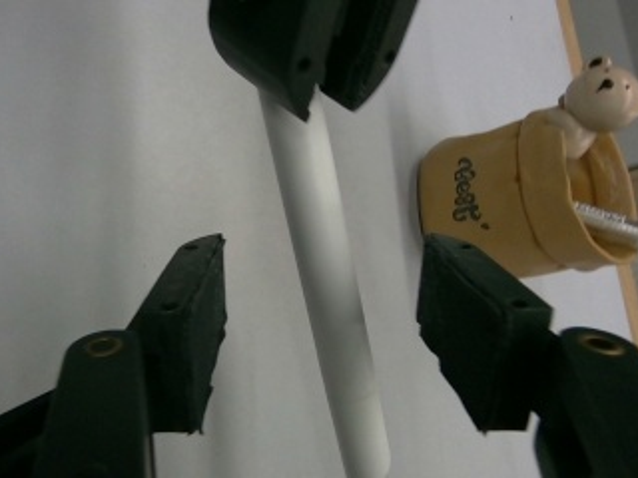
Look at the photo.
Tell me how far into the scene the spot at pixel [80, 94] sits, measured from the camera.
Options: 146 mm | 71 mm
146 mm
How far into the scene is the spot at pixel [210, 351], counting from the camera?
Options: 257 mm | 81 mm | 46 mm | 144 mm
81 mm
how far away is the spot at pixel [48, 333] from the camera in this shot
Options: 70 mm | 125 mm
125 mm
